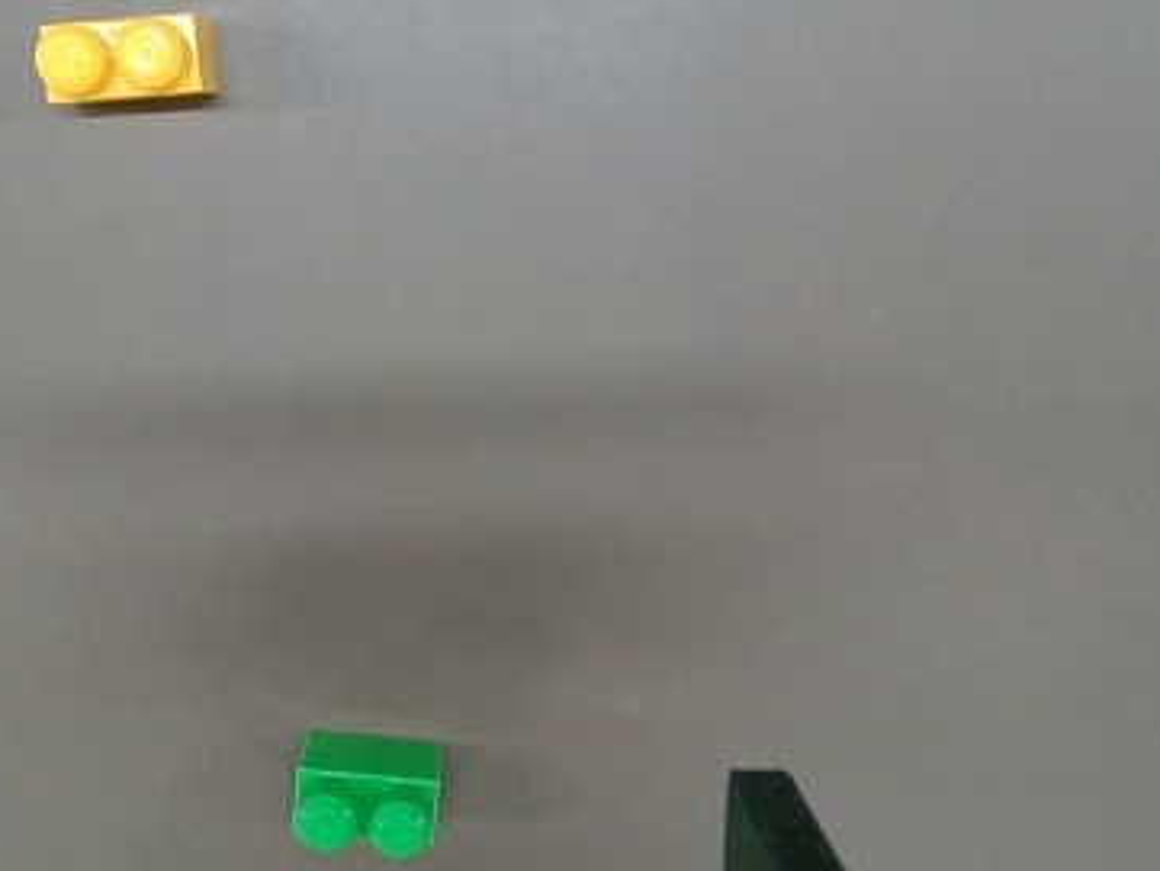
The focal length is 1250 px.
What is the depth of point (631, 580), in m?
0.570
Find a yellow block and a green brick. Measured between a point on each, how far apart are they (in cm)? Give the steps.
Yellow block: at (88, 59), depth ≈ 49.8 cm
Green brick: at (364, 789), depth ≈ 54.1 cm
Gap in the image plane ≈ 32.7 cm
Depth gap = 54.1 − 49.8 = 4.3 cm
Distance = √(gap in the image plane² + depth gap²) = √(32.7² + 4.3²) = 33.0 cm
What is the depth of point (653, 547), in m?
0.567
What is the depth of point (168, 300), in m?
0.550
